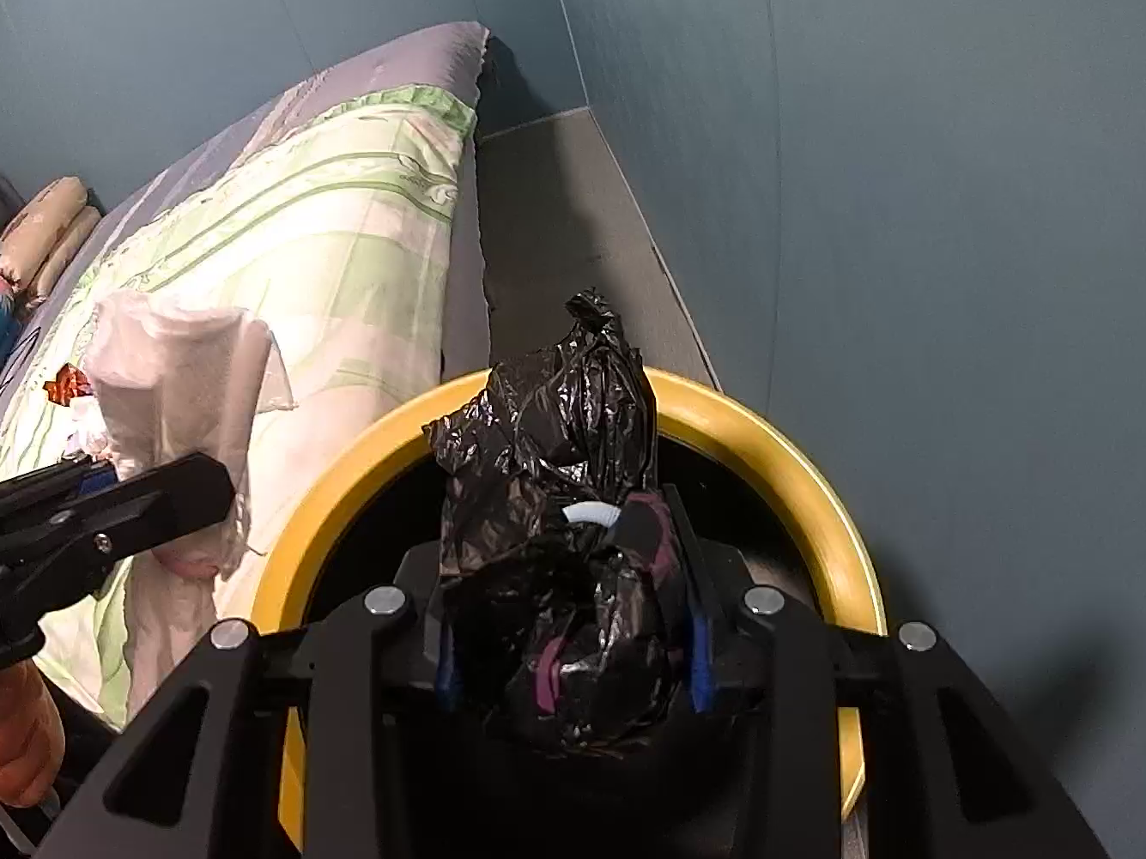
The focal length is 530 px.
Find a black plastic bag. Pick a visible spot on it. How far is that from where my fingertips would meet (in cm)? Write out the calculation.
Where the fingertips would meet: at (578, 510), depth ~ 12.9 cm
Black plastic bag: at (566, 619), depth ~ 8.3 cm
Ahead = object depth - fingertip depth = 8.3 - 12.9 = -4.6 cm
Right of the fingertips ~ -0.2 cm
Down from the fingertips ~ 0.7 cm
Straight-line distance = sqrt(ahead**2 + right**2 + down**2) = sqrt((-4.6)**2 + (-0.2)**2 + 0.7**2) = 4.7 cm
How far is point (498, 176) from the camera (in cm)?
152.6
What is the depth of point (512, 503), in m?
0.102
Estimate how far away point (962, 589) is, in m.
0.235
